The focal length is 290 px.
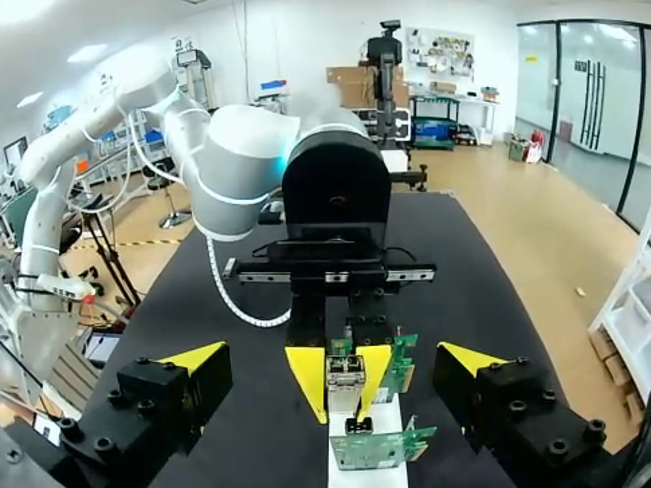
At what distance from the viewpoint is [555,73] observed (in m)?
2.439

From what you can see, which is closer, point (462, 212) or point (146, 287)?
point (462, 212)

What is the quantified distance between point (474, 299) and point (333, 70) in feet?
11.724

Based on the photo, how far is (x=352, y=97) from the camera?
10.751 ft

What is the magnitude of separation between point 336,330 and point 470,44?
4611 millimetres

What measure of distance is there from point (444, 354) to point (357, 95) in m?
3.731

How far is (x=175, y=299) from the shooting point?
462mm

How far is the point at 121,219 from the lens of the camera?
2763 mm

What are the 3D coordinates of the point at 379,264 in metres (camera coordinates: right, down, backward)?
(0.034, 0.013, -0.181)

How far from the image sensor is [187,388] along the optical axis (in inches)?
2.77

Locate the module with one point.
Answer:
(346, 373)

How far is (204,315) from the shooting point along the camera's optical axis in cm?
42.7

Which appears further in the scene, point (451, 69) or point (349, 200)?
point (451, 69)

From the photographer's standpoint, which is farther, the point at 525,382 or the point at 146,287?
the point at 146,287

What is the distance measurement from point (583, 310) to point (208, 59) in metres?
4.933

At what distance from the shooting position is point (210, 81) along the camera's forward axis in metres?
3.334

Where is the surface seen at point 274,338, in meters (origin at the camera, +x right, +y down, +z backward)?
(-0.073, 0.133, -0.382)

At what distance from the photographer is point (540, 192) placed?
2.290 meters
